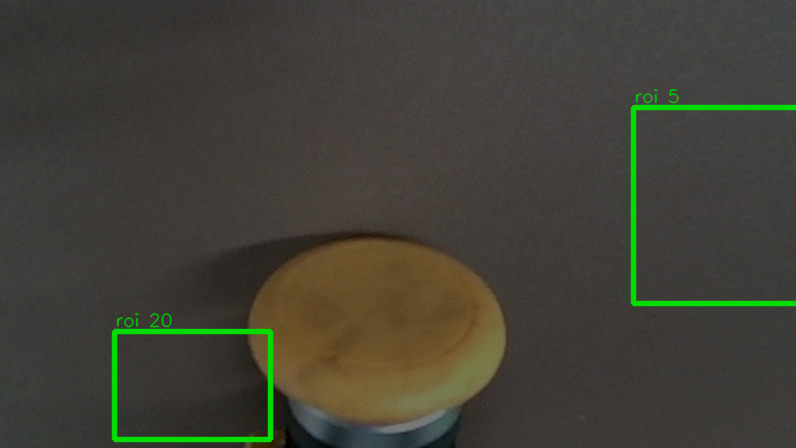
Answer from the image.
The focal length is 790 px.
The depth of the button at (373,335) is 11.5 cm.
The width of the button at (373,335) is 3.8 cm.
